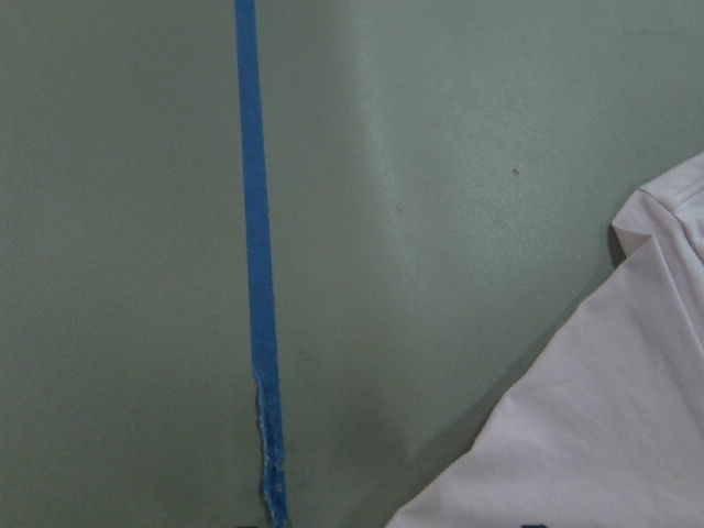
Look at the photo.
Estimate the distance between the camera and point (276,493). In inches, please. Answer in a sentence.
It's roughly 7.3 inches from the lens.

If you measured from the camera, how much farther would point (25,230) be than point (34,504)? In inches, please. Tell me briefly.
Around 1.3 inches deeper.

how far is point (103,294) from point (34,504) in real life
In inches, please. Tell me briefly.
About 3.1 inches apart.

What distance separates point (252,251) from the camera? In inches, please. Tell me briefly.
Looks like 8.5 inches.

